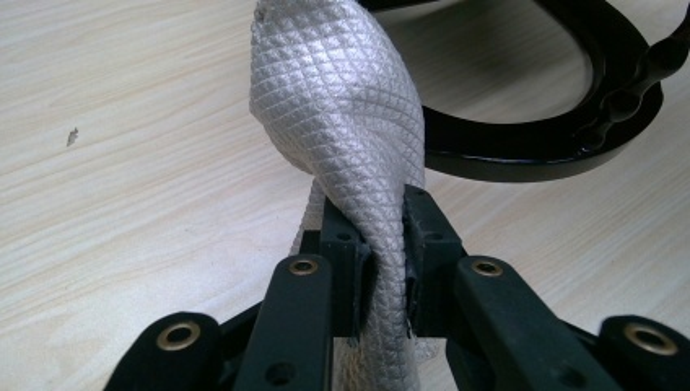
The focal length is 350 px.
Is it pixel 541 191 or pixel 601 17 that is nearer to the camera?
pixel 541 191

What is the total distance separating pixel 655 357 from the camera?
0.051m

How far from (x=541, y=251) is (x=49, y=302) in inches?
10.31

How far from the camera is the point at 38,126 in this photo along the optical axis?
23.9 cm

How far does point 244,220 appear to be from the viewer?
204 mm

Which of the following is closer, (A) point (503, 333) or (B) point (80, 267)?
(A) point (503, 333)

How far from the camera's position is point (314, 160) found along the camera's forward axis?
8.9 centimetres

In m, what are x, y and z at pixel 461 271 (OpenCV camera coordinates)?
(0.024, 0.015, 0.070)

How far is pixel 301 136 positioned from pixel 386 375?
0.200 feet

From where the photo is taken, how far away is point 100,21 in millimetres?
303

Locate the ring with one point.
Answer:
[528, 153]

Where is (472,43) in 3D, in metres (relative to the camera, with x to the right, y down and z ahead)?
(0.109, -0.127, 0.294)

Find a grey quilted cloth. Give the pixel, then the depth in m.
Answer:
[342, 105], 0.088 m

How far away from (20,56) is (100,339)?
25.1 cm

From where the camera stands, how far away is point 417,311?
0.080 meters

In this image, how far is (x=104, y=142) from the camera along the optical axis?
0.762 ft

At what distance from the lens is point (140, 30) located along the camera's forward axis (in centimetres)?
29.7

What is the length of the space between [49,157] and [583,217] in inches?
13.19

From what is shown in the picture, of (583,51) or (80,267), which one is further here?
(583,51)
